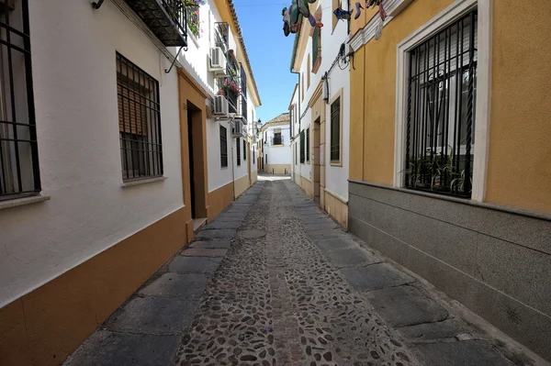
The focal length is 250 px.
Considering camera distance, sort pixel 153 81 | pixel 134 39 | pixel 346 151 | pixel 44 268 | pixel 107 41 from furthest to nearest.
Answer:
1. pixel 346 151
2. pixel 153 81
3. pixel 134 39
4. pixel 107 41
5. pixel 44 268

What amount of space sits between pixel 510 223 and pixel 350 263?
6.66ft

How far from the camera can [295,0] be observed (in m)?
3.48

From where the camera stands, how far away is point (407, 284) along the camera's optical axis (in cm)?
299

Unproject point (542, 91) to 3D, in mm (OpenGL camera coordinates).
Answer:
(1935, 666, -1847)

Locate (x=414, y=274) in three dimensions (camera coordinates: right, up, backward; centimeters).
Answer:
(175, -116, -320)

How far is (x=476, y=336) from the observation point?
2.10 meters

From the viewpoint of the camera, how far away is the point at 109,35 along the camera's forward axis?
2629 mm

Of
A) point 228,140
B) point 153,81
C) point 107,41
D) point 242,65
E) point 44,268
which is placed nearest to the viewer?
point 44,268

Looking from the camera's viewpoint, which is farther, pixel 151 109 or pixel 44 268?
pixel 151 109

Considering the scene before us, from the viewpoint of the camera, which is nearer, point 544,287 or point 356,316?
point 544,287

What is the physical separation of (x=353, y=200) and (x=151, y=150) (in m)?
3.70

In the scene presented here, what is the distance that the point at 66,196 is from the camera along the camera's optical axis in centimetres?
203

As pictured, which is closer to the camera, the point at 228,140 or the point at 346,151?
the point at 346,151

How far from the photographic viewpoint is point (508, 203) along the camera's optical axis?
2.08m

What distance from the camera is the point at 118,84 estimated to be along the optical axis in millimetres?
2910

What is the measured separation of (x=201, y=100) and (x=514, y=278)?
5.90m

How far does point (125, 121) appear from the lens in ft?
9.93

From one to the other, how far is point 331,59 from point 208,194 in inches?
187

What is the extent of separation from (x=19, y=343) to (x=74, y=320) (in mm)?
444

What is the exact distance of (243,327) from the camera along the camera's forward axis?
232cm

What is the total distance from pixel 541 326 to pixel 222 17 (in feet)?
30.5

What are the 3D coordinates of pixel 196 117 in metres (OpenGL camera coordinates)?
(-1.82, 1.50, -5.84)
